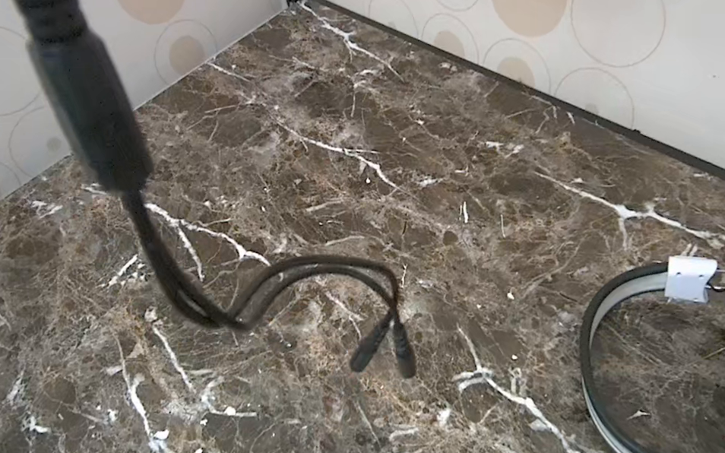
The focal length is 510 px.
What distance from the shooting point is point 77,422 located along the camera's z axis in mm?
474

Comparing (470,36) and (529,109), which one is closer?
(529,109)

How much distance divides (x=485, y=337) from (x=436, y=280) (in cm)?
7.2

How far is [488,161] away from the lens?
22.35 inches

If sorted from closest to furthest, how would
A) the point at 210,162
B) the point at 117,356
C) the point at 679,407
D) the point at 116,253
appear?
the point at 679,407 → the point at 117,356 → the point at 116,253 → the point at 210,162

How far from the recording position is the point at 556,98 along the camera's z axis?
638 mm

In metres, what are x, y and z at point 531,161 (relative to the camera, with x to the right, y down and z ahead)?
(0.191, -0.068, 0.556)

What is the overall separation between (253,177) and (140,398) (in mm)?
253

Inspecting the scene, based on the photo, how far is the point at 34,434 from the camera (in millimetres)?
476

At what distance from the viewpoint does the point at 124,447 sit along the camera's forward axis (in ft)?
1.49

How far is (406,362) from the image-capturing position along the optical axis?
44.5cm

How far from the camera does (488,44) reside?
674 mm

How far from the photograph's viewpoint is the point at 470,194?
21.37 inches

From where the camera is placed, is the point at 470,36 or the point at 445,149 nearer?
the point at 445,149

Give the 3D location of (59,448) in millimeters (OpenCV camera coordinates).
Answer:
(-255, 176, 463)

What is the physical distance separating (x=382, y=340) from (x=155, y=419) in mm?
205

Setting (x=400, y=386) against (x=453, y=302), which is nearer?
(x=400, y=386)

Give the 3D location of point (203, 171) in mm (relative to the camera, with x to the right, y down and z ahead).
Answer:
(-189, -63, 639)

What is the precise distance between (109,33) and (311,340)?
20.71 inches

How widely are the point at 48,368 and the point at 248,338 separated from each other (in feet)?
0.63

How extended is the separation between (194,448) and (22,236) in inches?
13.92

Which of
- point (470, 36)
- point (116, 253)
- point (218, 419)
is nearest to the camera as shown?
point (218, 419)

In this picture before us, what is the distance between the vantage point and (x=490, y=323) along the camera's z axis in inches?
17.84
